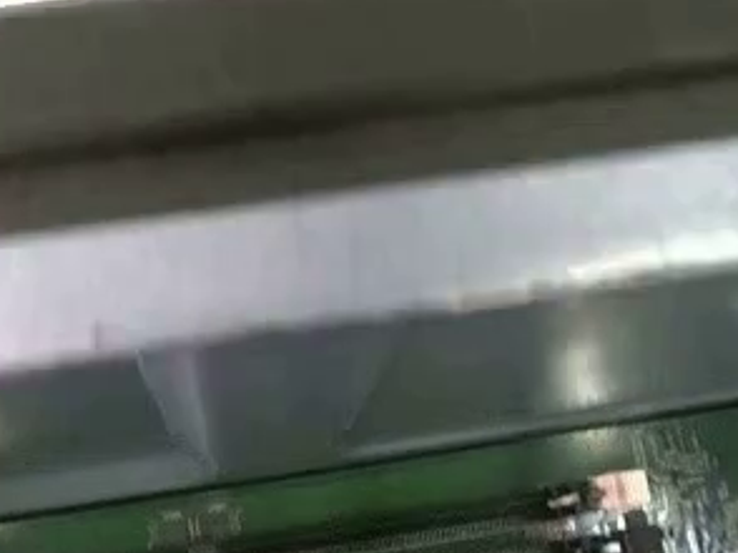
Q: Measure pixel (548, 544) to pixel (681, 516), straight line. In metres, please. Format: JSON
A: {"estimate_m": 0.029}
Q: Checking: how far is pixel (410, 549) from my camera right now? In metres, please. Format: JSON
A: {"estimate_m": 0.192}
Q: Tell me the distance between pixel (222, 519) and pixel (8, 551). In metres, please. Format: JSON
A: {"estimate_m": 0.042}
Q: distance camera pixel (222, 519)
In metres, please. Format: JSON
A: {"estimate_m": 0.190}
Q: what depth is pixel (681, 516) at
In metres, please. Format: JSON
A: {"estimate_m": 0.202}
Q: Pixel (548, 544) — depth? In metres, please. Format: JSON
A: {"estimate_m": 0.193}
